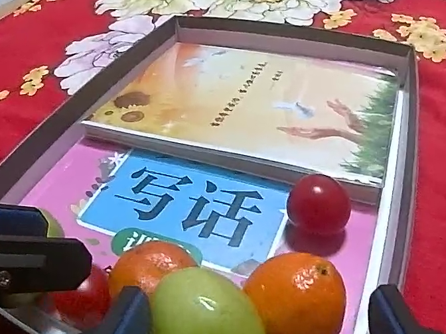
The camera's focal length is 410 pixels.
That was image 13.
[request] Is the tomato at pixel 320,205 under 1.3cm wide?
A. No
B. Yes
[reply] A
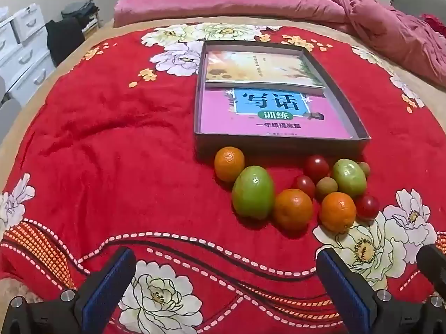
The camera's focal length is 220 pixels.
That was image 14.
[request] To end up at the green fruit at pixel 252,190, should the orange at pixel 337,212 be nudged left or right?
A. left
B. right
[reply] A
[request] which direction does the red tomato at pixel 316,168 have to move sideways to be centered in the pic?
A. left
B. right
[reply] A
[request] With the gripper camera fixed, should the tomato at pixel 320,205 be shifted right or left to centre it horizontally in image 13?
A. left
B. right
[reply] A
